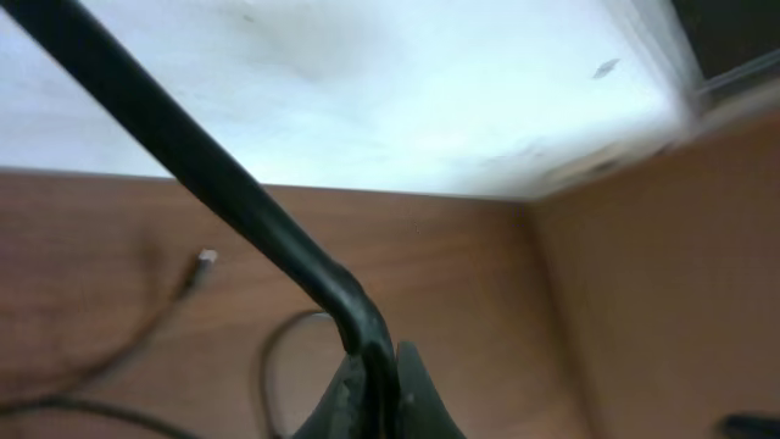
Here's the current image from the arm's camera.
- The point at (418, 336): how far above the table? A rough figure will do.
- 0 in
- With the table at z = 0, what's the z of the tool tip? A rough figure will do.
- 13 in
